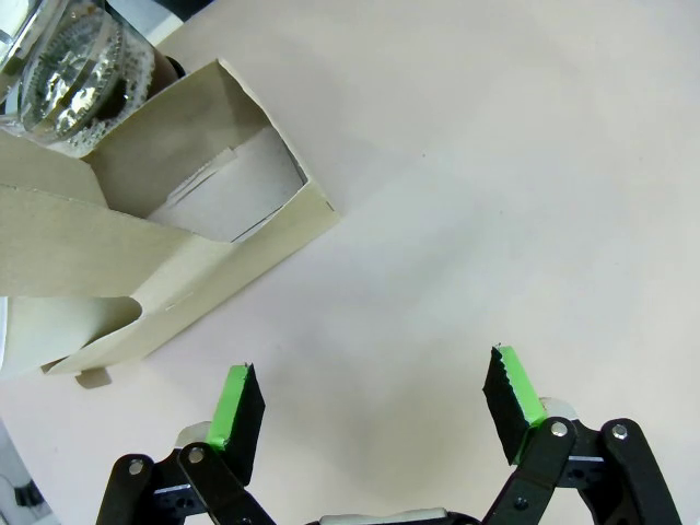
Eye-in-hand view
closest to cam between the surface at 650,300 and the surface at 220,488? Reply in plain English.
The nearer one is the surface at 220,488.
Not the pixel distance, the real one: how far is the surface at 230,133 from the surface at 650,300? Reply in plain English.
It comes to 0.304 meters.
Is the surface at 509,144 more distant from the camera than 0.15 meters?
Yes
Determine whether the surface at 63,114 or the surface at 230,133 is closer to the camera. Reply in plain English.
The surface at 63,114 is nearer the lens.
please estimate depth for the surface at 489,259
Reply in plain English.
The camera is 0.232 meters from the surface at 489,259.
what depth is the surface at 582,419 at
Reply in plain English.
0.216 meters from the camera.
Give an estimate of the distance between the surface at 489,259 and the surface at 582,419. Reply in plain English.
Roughly 0.125 meters in a straight line.
